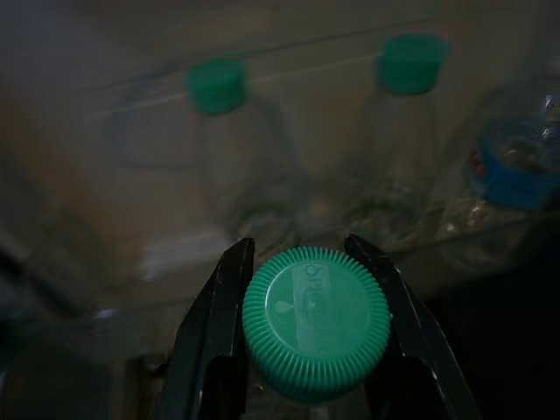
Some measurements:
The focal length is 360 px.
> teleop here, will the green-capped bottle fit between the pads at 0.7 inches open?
No.
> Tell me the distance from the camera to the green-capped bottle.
3 inches.
